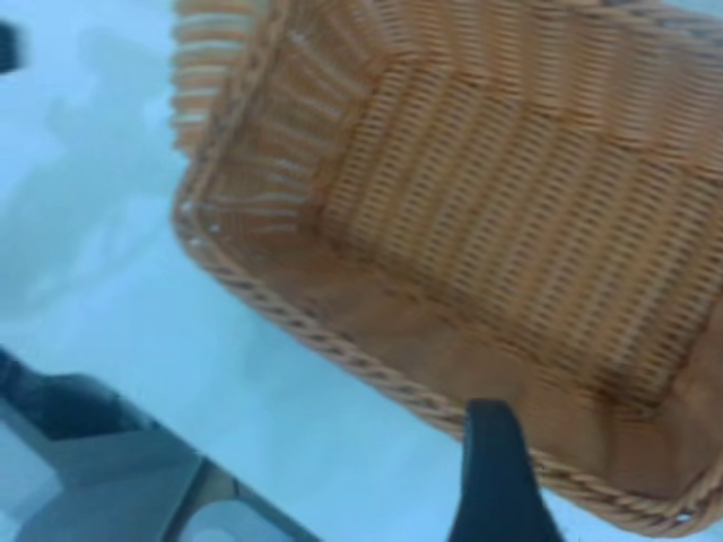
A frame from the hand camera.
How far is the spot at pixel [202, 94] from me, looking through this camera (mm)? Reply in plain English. The camera sees the spot at pixel [202, 94] at a depth of 472mm.
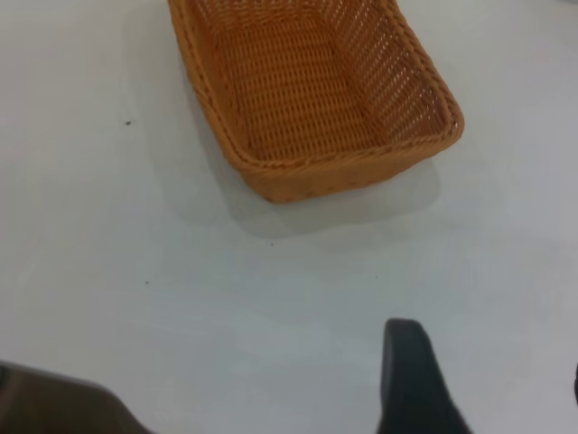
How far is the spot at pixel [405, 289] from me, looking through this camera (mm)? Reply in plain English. The camera sees the spot at pixel [405, 289] at a depth of 457mm.
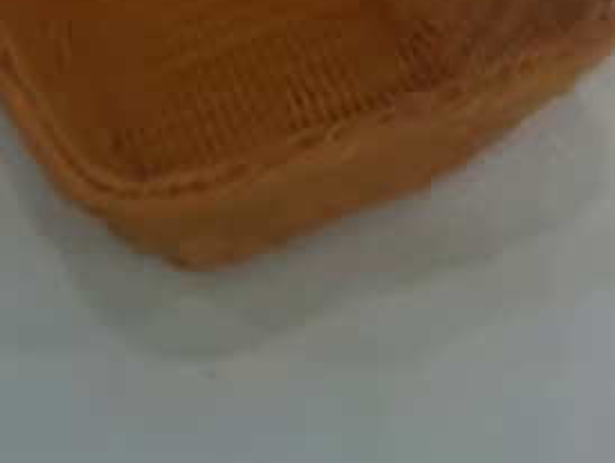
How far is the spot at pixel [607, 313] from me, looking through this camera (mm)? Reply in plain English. The camera sees the spot at pixel [607, 313] at a depth of 485mm.
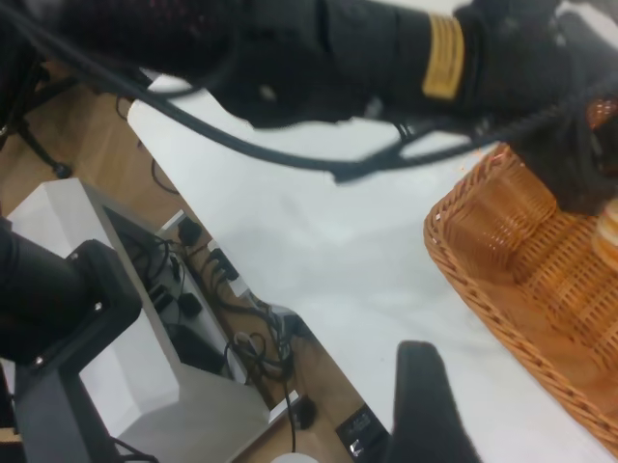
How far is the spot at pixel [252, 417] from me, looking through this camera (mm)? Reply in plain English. The camera sees the spot at pixel [252, 417] at a depth of 1309mm.
